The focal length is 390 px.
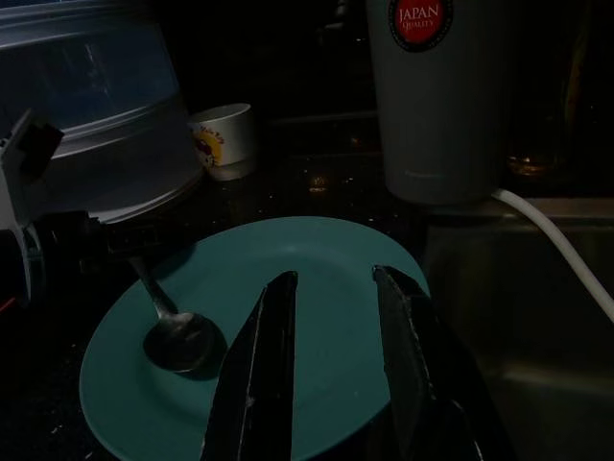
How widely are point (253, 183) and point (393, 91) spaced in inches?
8.66

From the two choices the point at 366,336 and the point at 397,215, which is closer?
the point at 366,336

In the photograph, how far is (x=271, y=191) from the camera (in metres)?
0.457

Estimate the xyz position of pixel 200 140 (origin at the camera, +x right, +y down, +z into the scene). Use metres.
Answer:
(-0.135, -0.101, 0.484)

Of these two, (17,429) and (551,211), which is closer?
(17,429)

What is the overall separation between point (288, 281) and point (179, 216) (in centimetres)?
37.4

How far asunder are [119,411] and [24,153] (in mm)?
189

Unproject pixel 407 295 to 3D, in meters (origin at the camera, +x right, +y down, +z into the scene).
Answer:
(0.023, 0.017, 0.089)

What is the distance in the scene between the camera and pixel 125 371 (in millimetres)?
231

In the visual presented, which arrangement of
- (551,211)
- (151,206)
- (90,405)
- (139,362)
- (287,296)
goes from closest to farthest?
(287,296) → (90,405) → (139,362) → (551,211) → (151,206)

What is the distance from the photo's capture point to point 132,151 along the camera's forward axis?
0.450m

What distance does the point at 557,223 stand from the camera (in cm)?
35.6

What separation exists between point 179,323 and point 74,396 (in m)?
0.073

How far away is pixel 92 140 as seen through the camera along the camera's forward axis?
395 mm

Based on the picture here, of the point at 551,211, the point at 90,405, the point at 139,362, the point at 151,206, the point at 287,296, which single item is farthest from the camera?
the point at 151,206

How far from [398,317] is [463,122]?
273mm

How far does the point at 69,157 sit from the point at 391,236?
0.337 meters

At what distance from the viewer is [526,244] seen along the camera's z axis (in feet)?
1.174

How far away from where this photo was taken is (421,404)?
0.221 feet

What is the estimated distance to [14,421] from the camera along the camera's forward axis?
0.739ft

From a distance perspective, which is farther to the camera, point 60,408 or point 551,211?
point 551,211

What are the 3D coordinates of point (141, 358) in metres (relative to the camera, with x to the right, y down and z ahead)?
(-0.105, 0.087, 0.242)

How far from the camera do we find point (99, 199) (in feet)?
1.495
